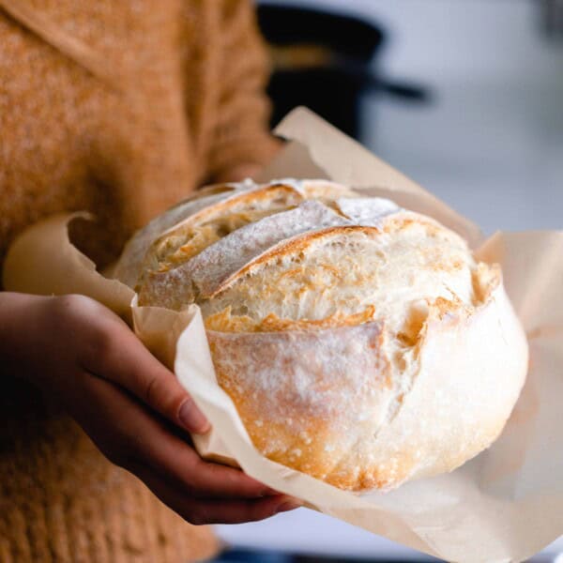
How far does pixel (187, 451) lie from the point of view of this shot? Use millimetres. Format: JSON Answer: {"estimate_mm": 554}
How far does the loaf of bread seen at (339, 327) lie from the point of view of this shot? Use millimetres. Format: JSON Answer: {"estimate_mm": 564}
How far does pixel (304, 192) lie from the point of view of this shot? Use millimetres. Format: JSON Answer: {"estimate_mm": 657}
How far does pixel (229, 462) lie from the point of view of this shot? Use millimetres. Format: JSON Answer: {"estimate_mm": 554}
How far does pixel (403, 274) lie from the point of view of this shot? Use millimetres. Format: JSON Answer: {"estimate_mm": 602}
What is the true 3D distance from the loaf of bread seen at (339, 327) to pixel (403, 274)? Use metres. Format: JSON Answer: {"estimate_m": 0.058}
